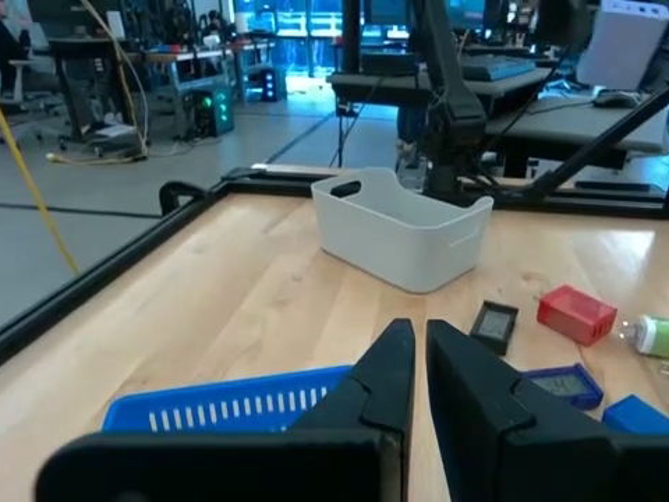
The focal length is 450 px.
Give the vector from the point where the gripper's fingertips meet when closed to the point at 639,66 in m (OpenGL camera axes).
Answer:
(0.217, 0.165, -0.222)

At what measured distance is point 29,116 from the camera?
4.543 meters

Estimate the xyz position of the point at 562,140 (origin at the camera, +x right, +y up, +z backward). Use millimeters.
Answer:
(475, 231, -901)

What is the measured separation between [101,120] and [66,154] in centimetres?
42.0

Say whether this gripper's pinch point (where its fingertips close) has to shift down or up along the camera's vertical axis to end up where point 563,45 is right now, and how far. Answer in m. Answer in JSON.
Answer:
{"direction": "up", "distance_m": 0.200}

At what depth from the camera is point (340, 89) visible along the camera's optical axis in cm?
116.6

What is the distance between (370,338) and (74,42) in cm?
430.3

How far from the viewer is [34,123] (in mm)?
4570

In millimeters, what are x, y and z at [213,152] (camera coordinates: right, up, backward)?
(-1094, 899, -4260)

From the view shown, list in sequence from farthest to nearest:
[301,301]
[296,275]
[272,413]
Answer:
1. [296,275]
2. [301,301]
3. [272,413]

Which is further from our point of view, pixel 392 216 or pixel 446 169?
pixel 446 169

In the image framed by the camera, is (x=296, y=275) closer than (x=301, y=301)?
No

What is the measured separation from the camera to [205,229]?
66.4 cm

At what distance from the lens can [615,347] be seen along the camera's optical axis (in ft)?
1.287

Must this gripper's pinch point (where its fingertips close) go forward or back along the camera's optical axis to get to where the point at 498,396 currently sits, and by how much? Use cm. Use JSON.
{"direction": "back", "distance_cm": 4.3}

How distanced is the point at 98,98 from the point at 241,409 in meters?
4.623

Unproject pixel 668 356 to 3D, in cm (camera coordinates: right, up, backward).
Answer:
(29.4, -9.3, -36.8)

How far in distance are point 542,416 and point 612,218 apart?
0.739 m

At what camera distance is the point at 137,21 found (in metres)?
4.140

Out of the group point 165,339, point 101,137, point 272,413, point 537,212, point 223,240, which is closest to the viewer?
point 272,413

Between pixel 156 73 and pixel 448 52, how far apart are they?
182.28 inches

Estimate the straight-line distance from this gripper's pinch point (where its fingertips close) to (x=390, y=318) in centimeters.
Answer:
34.8

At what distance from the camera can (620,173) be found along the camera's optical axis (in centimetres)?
86.9

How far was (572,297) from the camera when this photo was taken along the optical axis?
0.422 m

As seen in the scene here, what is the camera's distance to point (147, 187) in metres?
3.468

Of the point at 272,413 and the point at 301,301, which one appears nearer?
the point at 272,413

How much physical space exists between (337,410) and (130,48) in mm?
4708
